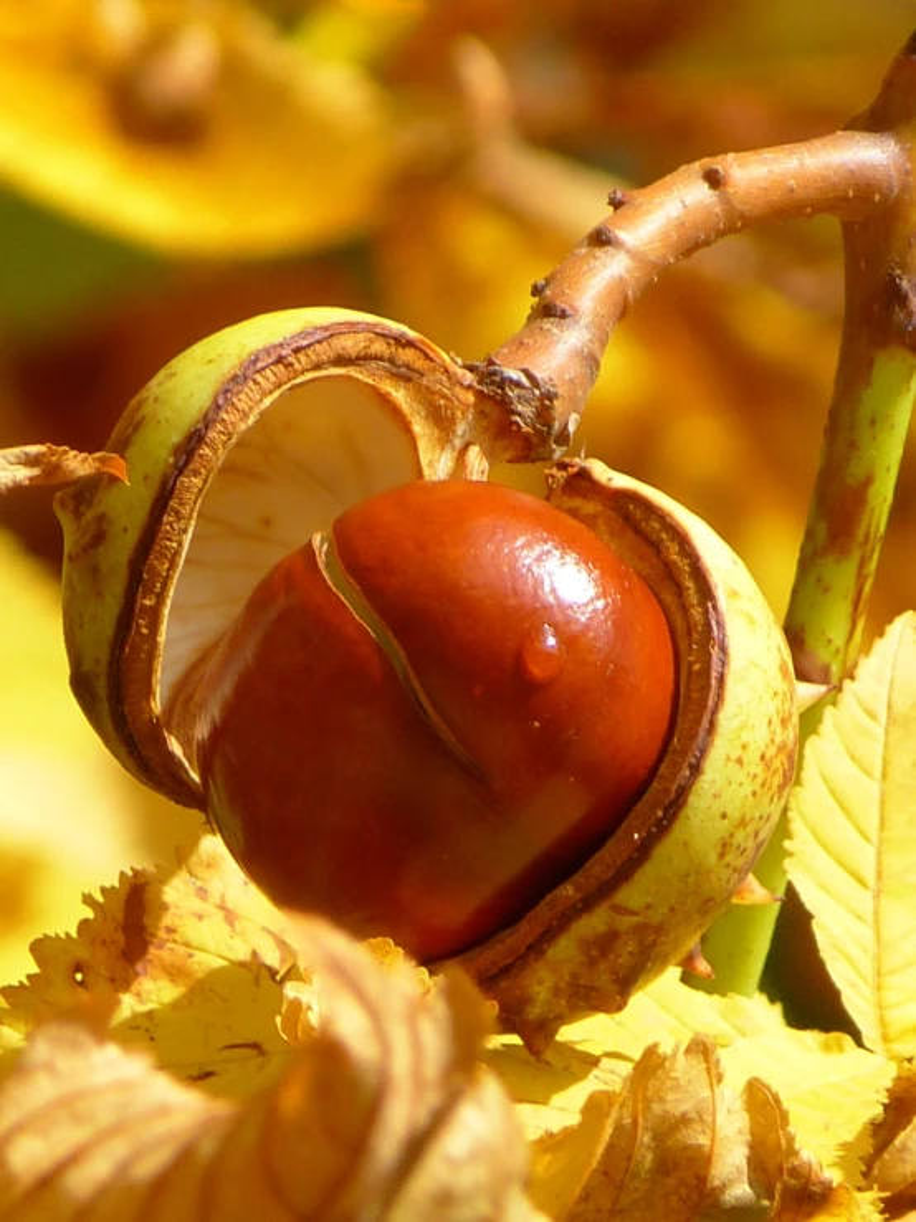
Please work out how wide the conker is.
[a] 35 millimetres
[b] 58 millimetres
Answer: [a] 35 millimetres
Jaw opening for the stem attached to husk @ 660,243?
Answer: 6 millimetres
